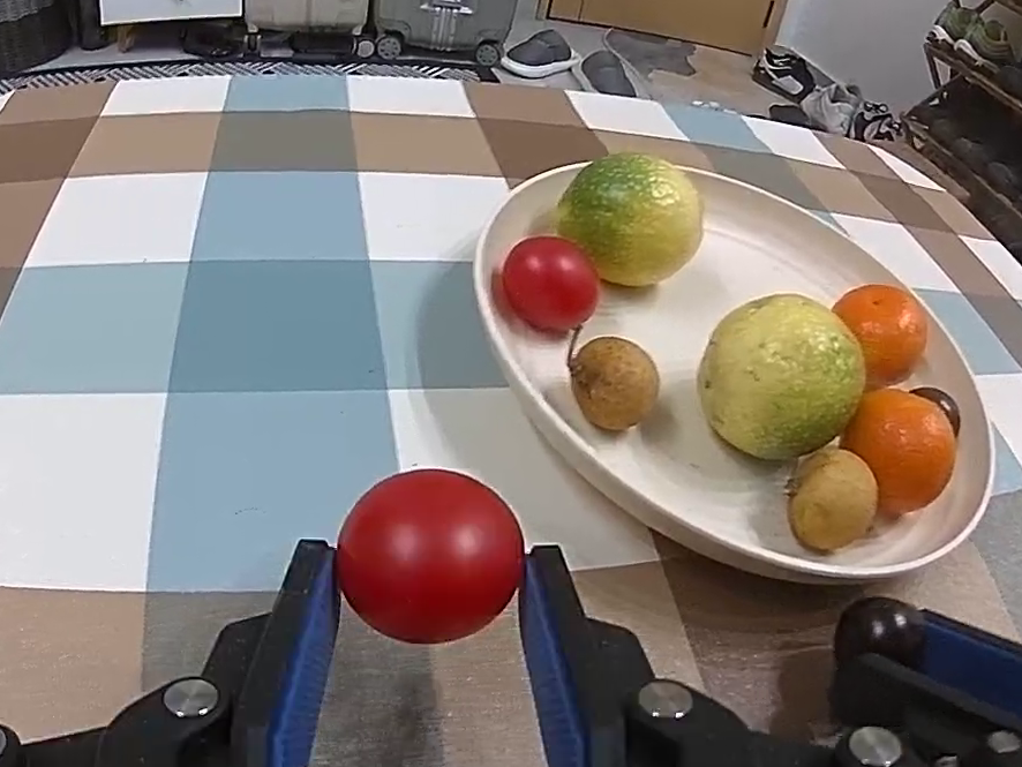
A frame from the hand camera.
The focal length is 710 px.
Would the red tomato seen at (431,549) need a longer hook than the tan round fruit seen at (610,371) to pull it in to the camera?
no
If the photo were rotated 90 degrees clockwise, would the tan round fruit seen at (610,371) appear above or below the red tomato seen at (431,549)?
below
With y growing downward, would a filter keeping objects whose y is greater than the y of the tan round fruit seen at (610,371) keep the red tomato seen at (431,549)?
yes
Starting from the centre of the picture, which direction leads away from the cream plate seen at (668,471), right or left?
left
